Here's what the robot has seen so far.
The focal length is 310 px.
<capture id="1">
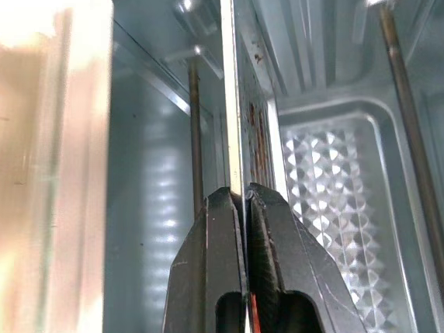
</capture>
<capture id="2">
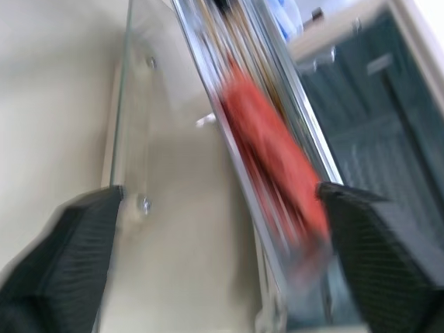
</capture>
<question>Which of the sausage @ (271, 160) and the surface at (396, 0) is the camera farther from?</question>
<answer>The surface at (396, 0), I'd say.</answer>
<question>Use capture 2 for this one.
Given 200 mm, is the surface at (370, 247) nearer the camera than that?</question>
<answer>yes</answer>
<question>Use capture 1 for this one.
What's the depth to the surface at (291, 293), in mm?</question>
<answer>Somewhere near 58 mm.</answer>
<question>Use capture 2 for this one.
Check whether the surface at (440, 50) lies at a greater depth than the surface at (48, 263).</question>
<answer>yes</answer>
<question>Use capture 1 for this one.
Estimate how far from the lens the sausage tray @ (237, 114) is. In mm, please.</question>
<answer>91 mm.</answer>
